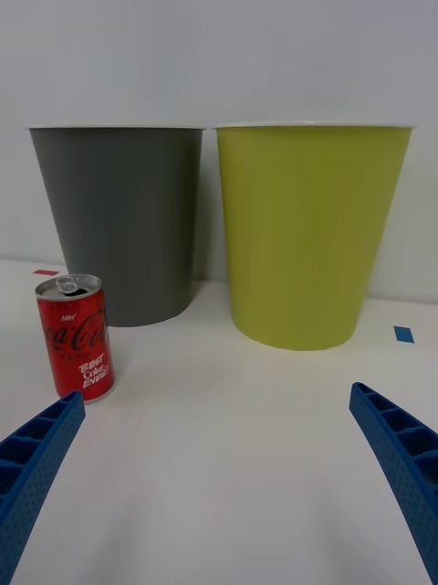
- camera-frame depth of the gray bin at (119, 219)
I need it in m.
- 0.381 meters
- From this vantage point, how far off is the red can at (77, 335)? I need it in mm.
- 285 millimeters
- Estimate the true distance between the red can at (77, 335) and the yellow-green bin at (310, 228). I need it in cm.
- 22.5 centimeters
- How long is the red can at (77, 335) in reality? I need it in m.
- 0.112 meters
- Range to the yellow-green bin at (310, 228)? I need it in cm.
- 33.2 centimeters
